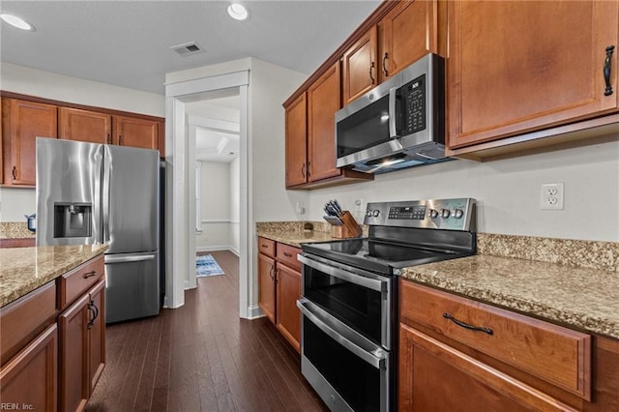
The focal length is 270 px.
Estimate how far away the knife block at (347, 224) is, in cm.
220.1
